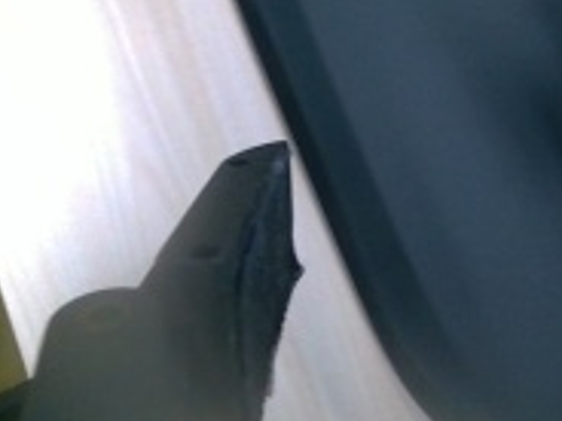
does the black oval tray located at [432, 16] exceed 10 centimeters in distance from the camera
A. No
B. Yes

B.

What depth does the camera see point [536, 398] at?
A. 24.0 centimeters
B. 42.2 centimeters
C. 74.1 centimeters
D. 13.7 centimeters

A.

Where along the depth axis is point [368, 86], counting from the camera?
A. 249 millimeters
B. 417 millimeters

A.

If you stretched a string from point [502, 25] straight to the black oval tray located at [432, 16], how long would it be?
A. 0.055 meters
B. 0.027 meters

B.

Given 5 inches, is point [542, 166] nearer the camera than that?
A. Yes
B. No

B.

